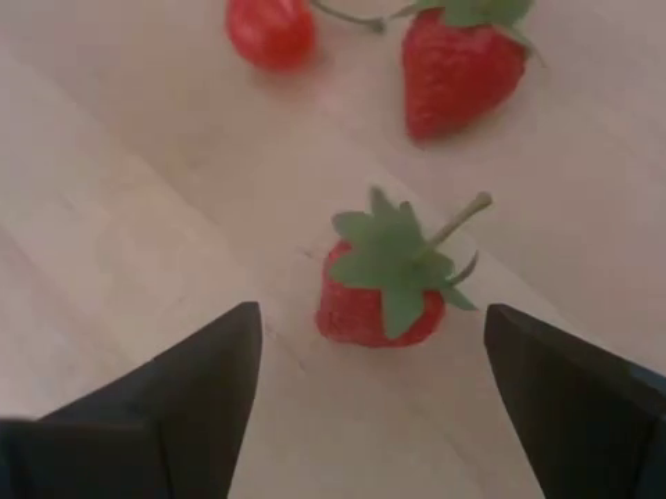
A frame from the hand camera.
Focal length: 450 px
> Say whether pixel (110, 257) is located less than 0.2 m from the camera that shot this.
yes
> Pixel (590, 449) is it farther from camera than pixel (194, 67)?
no
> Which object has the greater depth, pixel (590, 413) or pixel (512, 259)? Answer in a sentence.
The more distant is pixel (512, 259).
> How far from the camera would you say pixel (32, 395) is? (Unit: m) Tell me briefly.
Estimated at 0.146 m.
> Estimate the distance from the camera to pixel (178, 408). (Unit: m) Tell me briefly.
0.060 m from the camera.
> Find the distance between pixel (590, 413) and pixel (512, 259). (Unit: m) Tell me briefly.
Estimated: 0.059 m.
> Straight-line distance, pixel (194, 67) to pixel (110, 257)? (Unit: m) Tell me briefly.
About 0.068 m.
